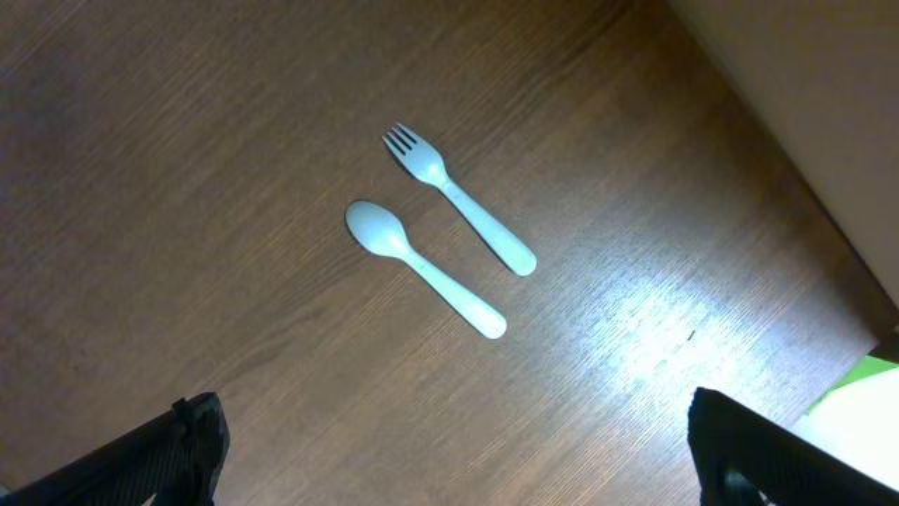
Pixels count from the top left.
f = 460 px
Prompt: How much reach is still needed along the approach axis to get level with the white spoon near x=375, y=226? Give it in inches.
Response: Approximately 10.1 in.

Prompt: How far left or right should I steer the arm to line up with the white spoon near x=375, y=226? Give it in inches.
Response: 2.2 in to the left.

Prompt: fingertips to the fork near x=413, y=152 under 25 in? Reply YES or NO.
Response: YES.

